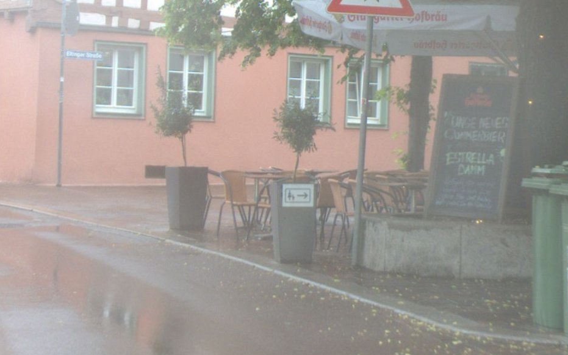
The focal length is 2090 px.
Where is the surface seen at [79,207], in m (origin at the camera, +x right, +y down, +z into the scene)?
(-2.90, 0.41, 29.46)

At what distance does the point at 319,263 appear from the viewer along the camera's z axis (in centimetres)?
1954

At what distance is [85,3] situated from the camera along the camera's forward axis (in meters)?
35.7

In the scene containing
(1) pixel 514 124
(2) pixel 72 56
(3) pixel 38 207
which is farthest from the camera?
(2) pixel 72 56

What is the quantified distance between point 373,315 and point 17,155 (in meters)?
21.4

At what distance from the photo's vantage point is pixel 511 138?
18.8 m

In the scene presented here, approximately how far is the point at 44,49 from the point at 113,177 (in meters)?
2.48

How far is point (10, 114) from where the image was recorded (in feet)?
120

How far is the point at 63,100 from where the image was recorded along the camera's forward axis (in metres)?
35.5

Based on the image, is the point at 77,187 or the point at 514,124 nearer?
the point at 514,124

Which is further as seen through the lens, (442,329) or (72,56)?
(72,56)

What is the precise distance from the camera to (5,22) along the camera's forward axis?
121ft

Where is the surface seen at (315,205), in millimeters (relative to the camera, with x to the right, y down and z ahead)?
(298, 264, 19751)

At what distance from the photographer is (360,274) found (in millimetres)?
18865

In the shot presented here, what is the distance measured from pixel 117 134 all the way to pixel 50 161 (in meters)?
1.36

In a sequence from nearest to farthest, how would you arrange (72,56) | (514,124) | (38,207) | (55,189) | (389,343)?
(389,343)
(514,124)
(38,207)
(55,189)
(72,56)

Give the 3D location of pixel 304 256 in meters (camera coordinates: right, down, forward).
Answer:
(0.19, 0.74, 19.72)

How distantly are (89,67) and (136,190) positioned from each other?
259 cm

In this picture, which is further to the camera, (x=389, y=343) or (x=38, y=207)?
(x=38, y=207)

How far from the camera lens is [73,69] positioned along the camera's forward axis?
117ft

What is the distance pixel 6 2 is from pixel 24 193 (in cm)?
561

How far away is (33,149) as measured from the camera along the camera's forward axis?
118 ft

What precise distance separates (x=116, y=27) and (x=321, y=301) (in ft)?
65.6
